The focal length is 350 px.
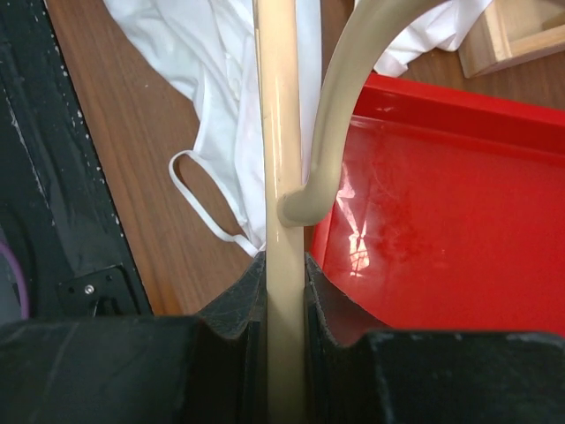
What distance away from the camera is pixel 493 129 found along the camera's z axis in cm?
34.3

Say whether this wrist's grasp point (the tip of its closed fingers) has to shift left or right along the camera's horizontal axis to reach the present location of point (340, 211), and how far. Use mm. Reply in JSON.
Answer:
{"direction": "right", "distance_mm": 56}

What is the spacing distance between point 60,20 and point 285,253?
39.3cm

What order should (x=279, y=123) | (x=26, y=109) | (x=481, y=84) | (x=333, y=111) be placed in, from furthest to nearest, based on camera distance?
(x=481, y=84), (x=26, y=109), (x=279, y=123), (x=333, y=111)

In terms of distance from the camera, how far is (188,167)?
36.4 cm

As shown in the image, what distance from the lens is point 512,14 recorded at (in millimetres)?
368

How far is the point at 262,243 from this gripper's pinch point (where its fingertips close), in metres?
0.191

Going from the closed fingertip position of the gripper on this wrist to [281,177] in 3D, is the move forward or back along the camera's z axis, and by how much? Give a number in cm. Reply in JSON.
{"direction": "back", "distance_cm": 4.8}

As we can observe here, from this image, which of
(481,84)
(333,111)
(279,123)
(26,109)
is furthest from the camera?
(481,84)

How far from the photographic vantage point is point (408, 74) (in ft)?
1.215

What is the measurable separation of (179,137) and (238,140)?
0.229ft

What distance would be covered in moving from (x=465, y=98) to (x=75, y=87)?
37.6cm

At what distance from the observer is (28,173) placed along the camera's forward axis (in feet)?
1.143

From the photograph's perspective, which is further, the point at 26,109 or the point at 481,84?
the point at 481,84

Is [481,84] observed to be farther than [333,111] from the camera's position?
Yes

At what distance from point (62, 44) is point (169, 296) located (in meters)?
0.279

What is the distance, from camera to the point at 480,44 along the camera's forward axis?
336 millimetres

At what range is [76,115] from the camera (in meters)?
0.351

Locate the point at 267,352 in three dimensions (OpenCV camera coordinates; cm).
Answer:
(-0.6, 3.8, 9.8)

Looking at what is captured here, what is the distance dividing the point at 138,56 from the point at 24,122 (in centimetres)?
13.2

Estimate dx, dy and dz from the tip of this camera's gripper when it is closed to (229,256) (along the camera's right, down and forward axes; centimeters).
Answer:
(-6.4, 2.4, 22.6)

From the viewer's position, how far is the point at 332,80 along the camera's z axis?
7.1 centimetres

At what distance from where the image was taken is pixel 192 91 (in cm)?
35.1

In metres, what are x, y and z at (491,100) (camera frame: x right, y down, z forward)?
(0.176, -0.102, 0.300)

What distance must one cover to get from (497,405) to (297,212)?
0.226 feet

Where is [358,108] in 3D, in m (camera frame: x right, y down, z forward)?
(0.068, -0.108, 0.342)

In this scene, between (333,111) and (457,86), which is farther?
(457,86)
